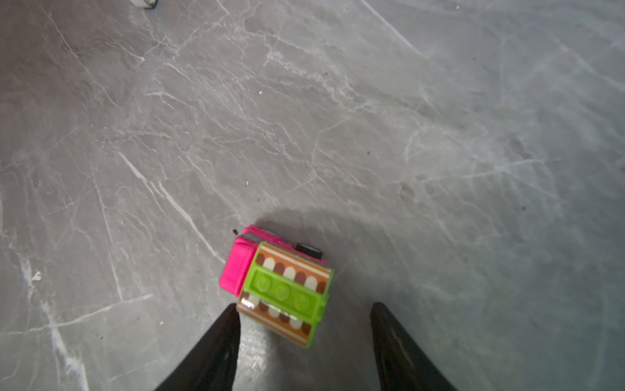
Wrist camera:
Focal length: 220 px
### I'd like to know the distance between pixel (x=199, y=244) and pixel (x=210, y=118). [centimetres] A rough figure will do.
Somewhere around 7 cm.

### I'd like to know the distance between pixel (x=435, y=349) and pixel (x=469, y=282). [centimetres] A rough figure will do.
Somewhere around 3 cm.

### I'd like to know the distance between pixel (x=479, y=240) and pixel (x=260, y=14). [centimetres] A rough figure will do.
Somewhere around 17 cm.

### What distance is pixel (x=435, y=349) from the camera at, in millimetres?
Approximately 91 mm.

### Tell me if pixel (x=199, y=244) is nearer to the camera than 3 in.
No.

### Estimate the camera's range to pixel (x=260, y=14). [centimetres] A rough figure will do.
The depth is 14 cm.

